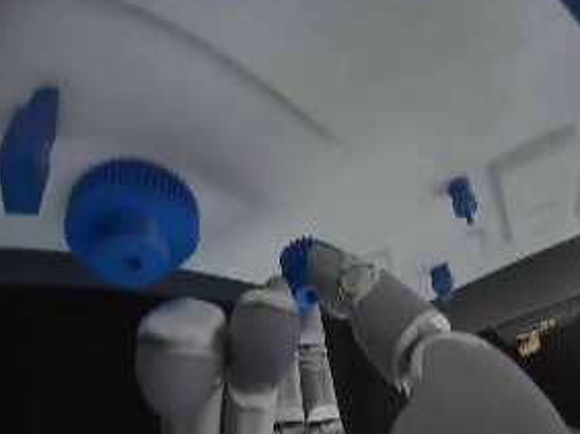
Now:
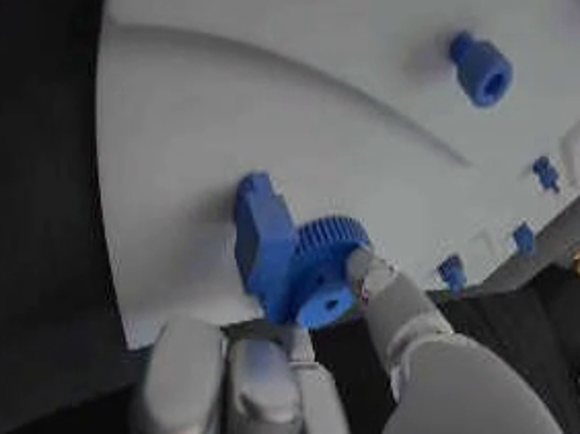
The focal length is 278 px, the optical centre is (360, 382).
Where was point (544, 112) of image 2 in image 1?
[456, 104]
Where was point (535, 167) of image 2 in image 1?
[451, 188]
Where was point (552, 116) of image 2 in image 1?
[472, 119]
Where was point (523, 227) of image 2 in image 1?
[443, 267]
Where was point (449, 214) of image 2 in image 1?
[326, 207]
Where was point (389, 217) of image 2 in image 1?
[233, 180]
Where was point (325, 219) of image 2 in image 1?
[143, 158]
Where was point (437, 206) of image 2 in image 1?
[304, 188]
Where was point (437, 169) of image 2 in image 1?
[289, 132]
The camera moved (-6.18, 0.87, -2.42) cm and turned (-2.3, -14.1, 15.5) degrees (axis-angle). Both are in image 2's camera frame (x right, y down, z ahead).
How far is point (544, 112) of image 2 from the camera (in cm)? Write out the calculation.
Same point in image 1: (456, 104)
Lens distortion: too large to triangulate
Estimated depth ≈ 9.8 cm
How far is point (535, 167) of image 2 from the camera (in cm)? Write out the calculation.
Same point in image 1: (451, 188)
Lens distortion: too large to triangulate
Estimated depth ≈ 14.4 cm
